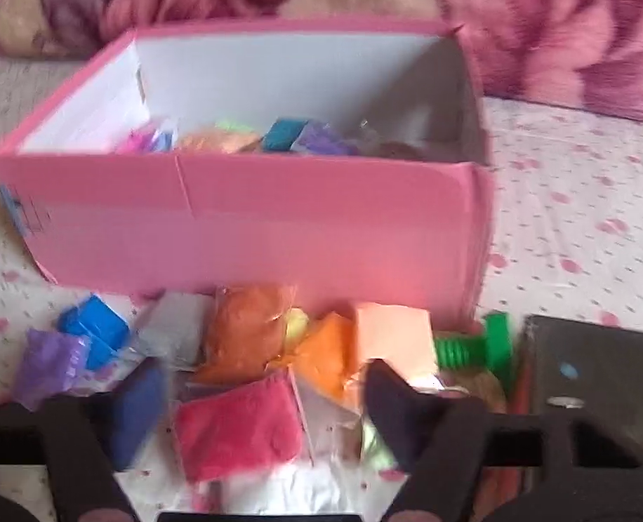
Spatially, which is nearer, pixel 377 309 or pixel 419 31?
pixel 377 309

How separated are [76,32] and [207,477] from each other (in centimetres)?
61.2

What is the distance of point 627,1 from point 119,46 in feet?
1.48

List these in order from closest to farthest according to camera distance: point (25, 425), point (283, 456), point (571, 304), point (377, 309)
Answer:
1. point (25, 425)
2. point (283, 456)
3. point (377, 309)
4. point (571, 304)

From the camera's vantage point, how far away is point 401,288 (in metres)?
0.27

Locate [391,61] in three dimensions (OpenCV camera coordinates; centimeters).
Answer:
(5.7, -15.3, 38.2)

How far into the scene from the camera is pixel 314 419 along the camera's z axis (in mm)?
242

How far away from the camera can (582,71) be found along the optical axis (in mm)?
430

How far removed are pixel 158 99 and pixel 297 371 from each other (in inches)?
12.24

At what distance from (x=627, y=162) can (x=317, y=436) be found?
0.36 m

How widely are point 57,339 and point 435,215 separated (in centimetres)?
19.2

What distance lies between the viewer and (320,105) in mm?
418

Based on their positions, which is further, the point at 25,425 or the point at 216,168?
the point at 216,168

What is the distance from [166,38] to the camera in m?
0.40

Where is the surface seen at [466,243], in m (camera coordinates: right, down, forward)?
(0.069, -0.008, 0.241)

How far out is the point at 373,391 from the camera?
0.12 meters

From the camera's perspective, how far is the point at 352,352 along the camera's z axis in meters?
0.24

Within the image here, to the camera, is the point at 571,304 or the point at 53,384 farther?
the point at 571,304

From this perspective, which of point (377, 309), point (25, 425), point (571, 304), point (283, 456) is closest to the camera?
point (25, 425)

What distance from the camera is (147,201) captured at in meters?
0.26

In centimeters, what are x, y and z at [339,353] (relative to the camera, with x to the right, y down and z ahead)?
(0.9, 4.4, 24.6)

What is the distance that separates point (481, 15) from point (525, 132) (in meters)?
0.11

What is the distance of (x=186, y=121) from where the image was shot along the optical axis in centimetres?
44.8
